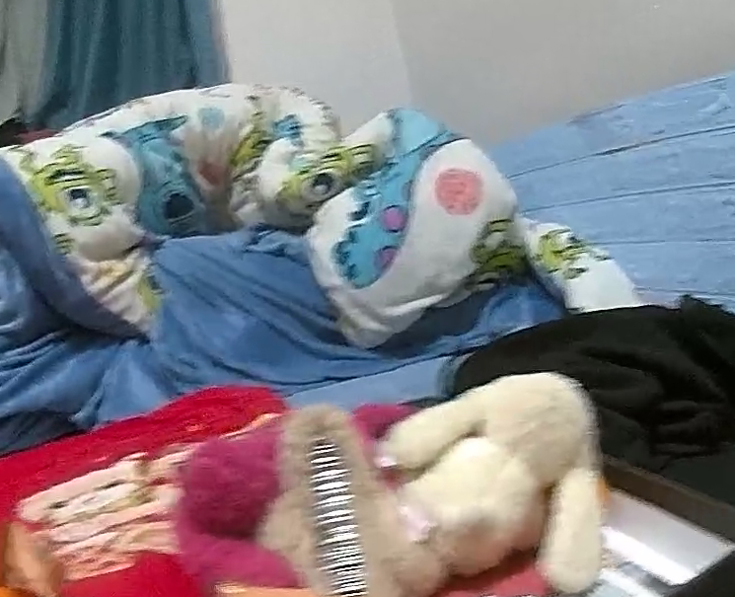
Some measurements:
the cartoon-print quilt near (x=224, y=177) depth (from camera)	125.6 cm
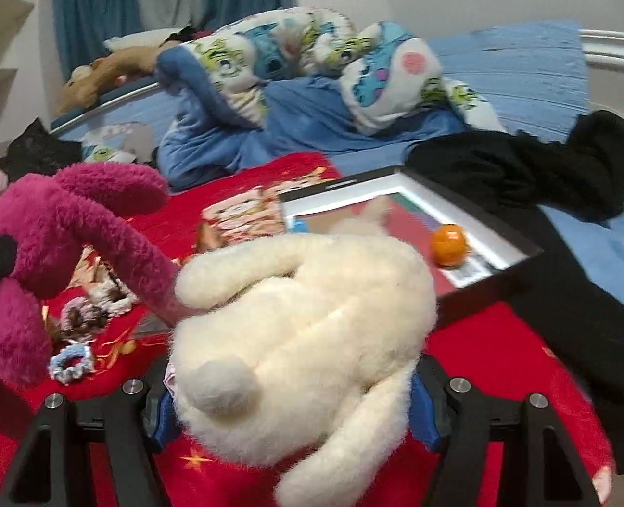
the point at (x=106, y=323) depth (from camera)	29.8 cm
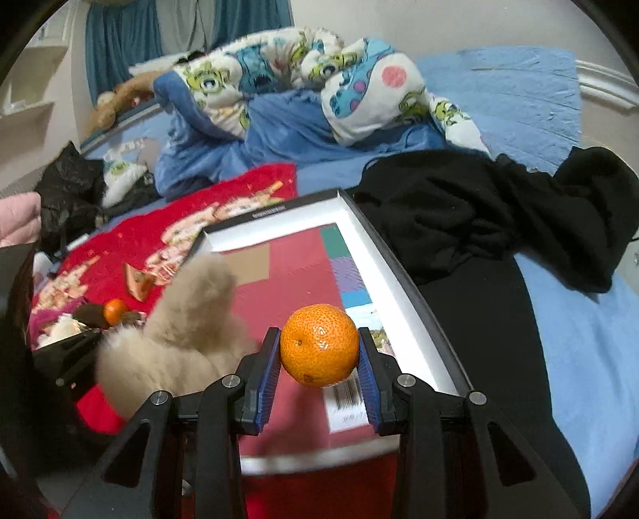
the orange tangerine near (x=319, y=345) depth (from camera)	9.7 cm
